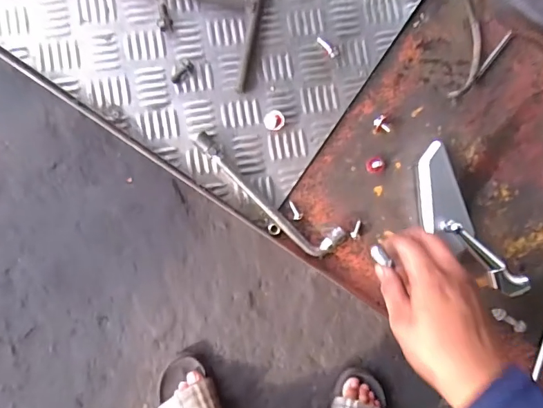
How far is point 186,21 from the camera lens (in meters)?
0.44

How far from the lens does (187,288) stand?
848mm

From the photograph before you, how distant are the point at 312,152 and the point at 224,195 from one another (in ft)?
0.34

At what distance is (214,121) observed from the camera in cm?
43.8

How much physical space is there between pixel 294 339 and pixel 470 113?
0.57m

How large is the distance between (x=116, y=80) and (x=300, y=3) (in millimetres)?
210

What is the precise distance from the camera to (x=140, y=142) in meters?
0.43

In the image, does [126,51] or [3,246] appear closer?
[126,51]

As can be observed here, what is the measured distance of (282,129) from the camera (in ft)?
1.46

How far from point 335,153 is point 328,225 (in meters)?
0.08

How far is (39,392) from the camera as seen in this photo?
80.8 centimetres

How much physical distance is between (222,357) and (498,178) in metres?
0.61

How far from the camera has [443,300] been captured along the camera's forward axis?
315 millimetres

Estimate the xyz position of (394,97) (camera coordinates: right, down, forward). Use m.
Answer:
(0.134, -0.116, 0.460)

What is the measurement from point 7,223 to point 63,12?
55.0 centimetres

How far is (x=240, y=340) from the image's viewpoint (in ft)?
2.78

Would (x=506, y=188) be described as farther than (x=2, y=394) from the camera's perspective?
No

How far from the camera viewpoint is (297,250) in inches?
17.33

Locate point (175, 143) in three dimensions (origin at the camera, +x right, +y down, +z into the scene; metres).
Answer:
(-0.098, -0.062, 0.430)

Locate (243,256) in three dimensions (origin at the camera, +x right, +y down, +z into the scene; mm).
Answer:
(-58, 109, 865)

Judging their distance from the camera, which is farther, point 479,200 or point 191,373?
point 191,373
